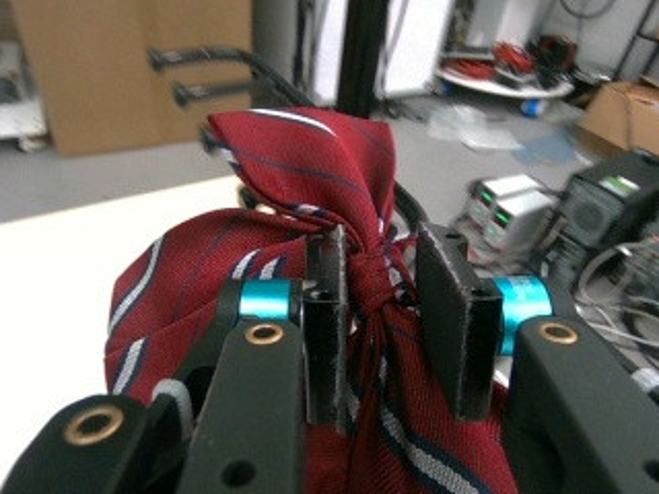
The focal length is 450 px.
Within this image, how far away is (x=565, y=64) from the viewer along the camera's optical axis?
2705mm

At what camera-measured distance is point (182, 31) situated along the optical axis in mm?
1529

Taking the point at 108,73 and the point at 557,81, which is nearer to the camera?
the point at 108,73

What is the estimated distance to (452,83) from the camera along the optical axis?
100.70 inches

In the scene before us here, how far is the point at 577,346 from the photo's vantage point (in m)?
0.064

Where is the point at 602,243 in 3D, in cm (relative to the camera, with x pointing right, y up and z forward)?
(77.7, 0.9, 125.7)

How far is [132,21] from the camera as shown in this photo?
144.6 centimetres

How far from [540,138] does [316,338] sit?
2.565 meters

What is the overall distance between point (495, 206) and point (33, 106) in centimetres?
169.6

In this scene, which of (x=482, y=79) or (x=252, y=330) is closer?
(x=252, y=330)

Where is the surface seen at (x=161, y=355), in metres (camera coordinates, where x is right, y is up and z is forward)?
(-0.041, -0.027, 0.110)

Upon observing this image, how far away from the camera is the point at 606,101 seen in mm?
2139

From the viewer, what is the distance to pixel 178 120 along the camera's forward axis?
1.706 meters

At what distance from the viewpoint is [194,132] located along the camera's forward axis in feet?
5.783

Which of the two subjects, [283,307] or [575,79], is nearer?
[283,307]

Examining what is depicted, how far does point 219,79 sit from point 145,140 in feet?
1.197

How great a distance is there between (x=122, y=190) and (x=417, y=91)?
153.4cm
